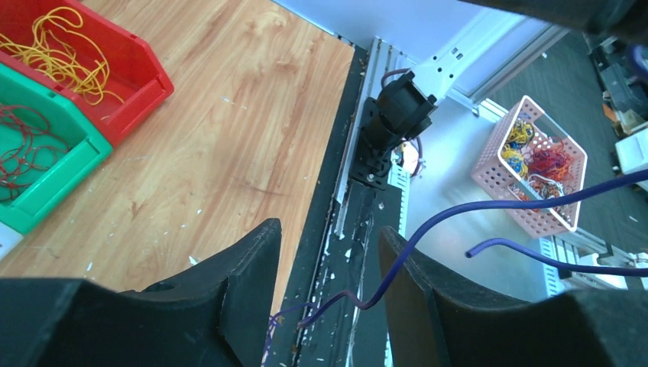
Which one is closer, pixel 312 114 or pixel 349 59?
pixel 312 114

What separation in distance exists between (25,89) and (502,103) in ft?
9.77

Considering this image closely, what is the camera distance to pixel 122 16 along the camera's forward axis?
497 millimetres

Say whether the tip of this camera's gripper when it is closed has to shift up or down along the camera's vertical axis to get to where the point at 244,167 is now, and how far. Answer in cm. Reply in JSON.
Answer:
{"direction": "up", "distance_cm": 4.7}

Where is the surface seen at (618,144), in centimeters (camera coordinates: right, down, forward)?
(283.8, -42.1, 320.4)

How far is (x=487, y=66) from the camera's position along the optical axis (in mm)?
760

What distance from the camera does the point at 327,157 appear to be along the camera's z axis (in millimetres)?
553

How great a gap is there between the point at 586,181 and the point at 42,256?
3397 millimetres

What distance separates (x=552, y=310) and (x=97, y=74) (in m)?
0.54

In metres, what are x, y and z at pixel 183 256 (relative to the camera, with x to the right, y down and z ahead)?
(-0.172, 0.082, 0.387)

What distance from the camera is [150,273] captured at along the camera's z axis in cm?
36.4

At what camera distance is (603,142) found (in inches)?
126.97

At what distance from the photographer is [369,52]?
746mm

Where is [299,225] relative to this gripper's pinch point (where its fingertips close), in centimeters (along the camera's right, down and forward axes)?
(-4.3, 3.6, 32.2)

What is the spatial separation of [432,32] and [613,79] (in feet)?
14.81

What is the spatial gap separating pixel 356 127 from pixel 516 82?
9.943 feet

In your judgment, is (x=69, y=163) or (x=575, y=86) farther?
(x=575, y=86)

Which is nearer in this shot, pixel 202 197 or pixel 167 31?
pixel 202 197

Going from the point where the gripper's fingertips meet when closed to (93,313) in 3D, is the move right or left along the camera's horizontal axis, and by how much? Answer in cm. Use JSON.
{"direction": "left", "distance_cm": 2.6}

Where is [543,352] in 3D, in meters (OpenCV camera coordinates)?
(0.025, 0.019, 0.038)

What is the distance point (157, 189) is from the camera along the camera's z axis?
40.7cm

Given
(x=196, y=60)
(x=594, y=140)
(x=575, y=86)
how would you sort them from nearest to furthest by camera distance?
(x=196, y=60), (x=594, y=140), (x=575, y=86)

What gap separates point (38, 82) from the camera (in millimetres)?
326

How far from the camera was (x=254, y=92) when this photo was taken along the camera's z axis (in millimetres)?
543

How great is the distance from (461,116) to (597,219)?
2373mm

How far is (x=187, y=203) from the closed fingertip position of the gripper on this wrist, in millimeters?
321

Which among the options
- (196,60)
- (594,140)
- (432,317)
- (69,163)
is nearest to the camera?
(432,317)
